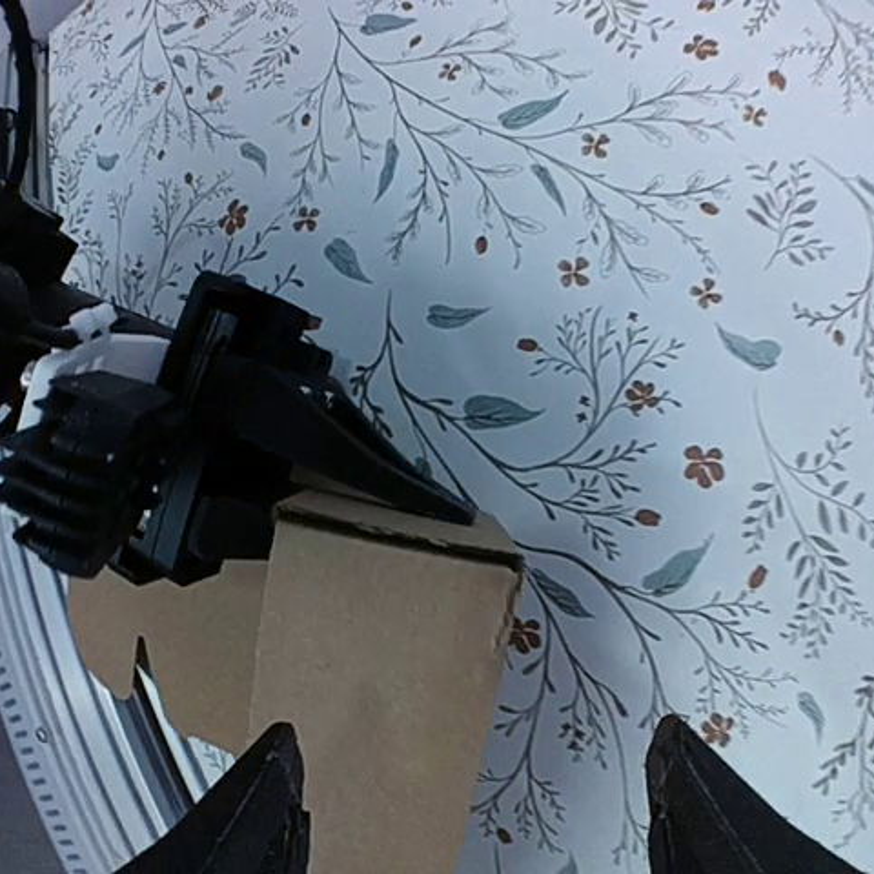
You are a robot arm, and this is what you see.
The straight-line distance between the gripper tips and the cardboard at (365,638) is 55 mm.
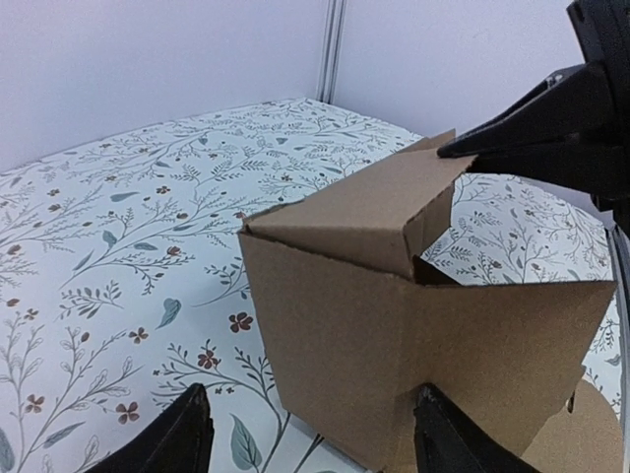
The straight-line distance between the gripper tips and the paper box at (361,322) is 30 mm.
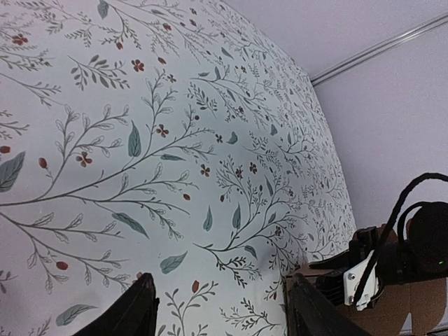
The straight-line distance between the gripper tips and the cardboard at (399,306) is 292 mm.
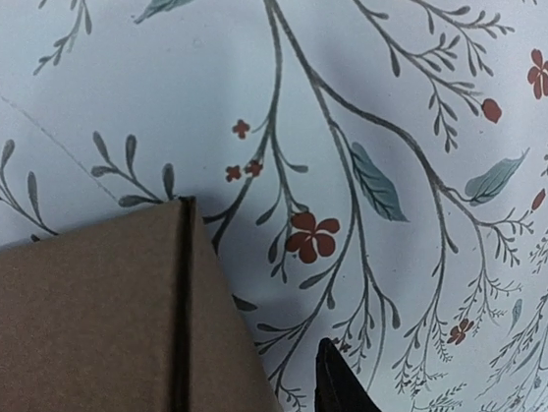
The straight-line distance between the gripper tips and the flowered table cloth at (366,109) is 75 mm.
